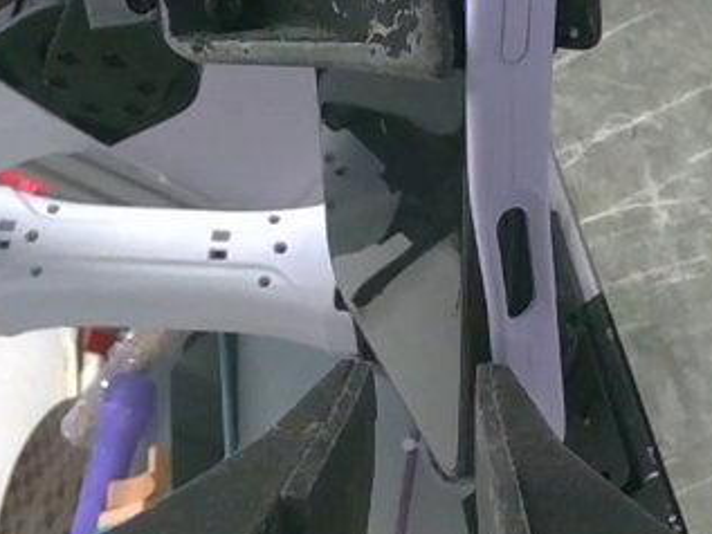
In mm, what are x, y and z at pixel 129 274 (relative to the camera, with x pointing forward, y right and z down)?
(471, -105, 4)

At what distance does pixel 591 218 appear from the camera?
0.58 metres

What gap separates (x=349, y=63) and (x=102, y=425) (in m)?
0.81

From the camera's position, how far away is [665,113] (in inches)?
22.10

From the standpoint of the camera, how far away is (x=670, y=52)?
57.7 centimetres

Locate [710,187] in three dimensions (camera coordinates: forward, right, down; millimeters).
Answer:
(514, 194, -44)

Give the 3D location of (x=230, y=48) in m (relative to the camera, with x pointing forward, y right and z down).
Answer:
(0.170, -0.021, -0.038)

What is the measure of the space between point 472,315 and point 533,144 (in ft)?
0.09

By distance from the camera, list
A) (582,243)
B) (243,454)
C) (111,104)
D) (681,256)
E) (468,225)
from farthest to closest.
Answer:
(582,243) > (681,256) > (111,104) > (468,225) > (243,454)

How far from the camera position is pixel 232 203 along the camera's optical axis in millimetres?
857

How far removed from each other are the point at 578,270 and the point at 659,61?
14.0 cm

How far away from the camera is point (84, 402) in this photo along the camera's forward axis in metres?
0.95

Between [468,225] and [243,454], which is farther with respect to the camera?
[468,225]

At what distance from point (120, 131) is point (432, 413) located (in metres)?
0.20

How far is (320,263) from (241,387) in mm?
377

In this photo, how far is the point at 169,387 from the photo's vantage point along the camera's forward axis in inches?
35.11

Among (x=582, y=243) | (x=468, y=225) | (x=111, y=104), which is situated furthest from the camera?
(x=582, y=243)

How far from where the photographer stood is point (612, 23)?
629 mm

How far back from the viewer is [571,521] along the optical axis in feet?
0.27

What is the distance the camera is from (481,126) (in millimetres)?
120

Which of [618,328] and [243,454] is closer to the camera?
[243,454]
